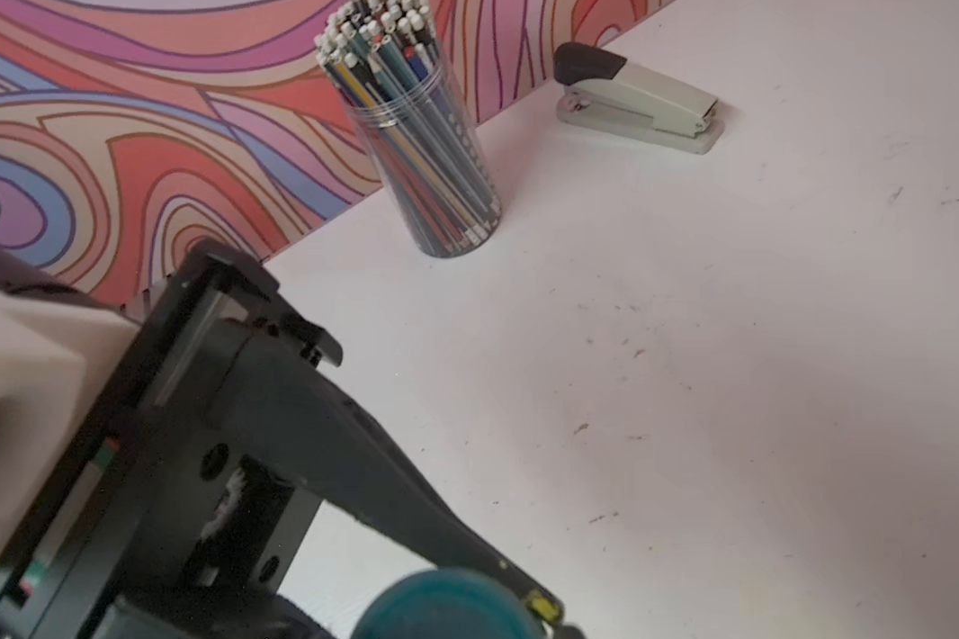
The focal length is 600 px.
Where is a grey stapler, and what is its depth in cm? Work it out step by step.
Position in the image: (627, 101)
Edges: (554, 77), (721, 122)
Size in pixels = sqrt((721 - 554)**2 + (122 - 77)**2) = 173 px
True size ~ 14.6 cm
Distance = focal length * true size / size in pixels = 600 * 14.6 / 173 = 50.6 cm
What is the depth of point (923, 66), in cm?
45.4
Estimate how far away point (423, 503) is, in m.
0.12
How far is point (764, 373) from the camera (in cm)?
36.9
